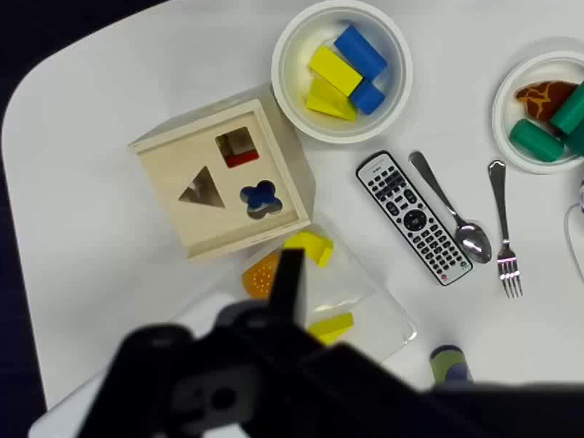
How far do you reckon the round white bowl at (292, 73) is from the dark-buttoned oblong remote control at (415, 219)?
Around 0.242m.

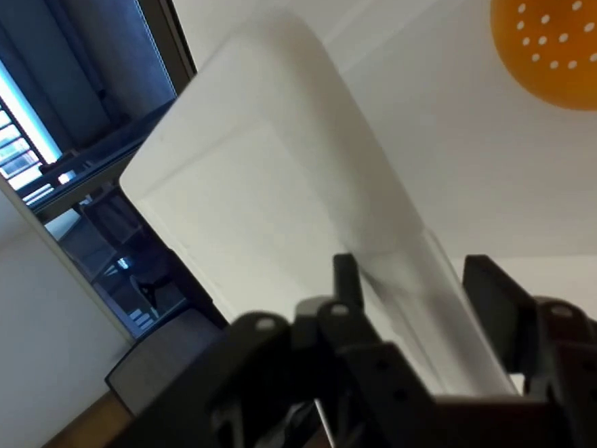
How far do you reckon the surface at (242, 362) is from the surface at (48, 249)?
Around 2.126m.

